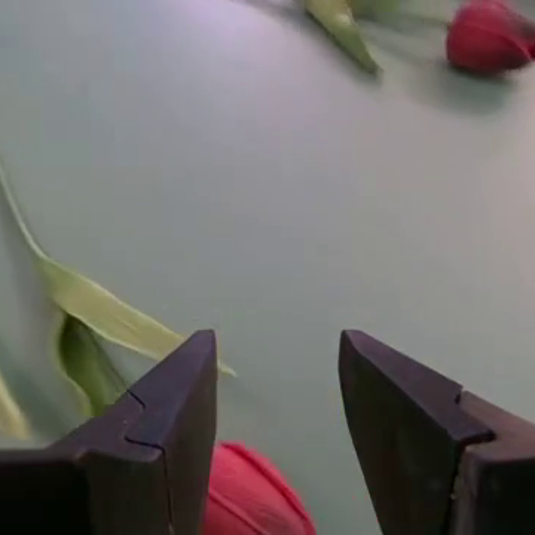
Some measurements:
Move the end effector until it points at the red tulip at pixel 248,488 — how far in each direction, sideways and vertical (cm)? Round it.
1 cm left / 6 cm down

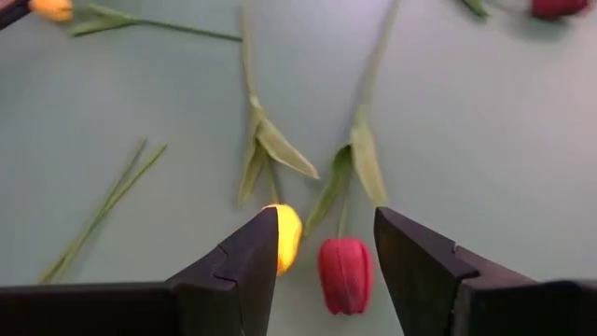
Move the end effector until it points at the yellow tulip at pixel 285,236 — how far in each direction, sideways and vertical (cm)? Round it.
2 cm left / 5 cm down

